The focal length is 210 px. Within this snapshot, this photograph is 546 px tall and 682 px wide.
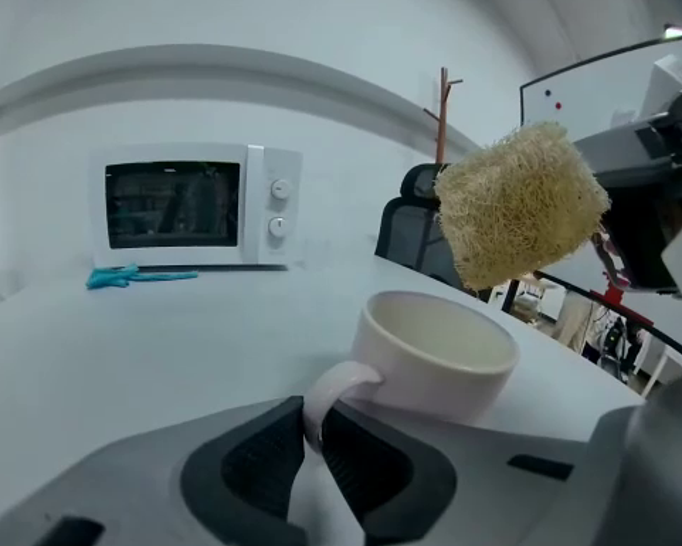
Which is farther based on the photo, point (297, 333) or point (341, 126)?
point (341, 126)

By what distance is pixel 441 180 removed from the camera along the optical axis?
0.393 ft

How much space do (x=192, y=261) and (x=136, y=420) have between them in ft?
1.127

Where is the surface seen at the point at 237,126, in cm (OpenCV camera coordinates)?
(-37.2, -57.0, 68.0)

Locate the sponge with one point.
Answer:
[521,206]

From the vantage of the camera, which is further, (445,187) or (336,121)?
(336,121)

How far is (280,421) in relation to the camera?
74 millimetres

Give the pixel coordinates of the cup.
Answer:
[441, 351]

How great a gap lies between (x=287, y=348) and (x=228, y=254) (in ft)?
0.913

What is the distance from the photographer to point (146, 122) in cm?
51.5

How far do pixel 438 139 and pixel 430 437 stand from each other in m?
1.130

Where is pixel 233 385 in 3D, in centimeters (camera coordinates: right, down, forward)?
(-8.4, 8.9, 14.2)

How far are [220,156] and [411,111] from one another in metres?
0.969

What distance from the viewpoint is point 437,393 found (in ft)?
0.249

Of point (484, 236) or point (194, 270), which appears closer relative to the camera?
point (484, 236)

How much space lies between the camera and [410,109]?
885 millimetres

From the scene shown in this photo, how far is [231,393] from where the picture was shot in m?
0.134

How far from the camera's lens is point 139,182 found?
276 millimetres

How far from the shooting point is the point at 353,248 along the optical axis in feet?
3.132
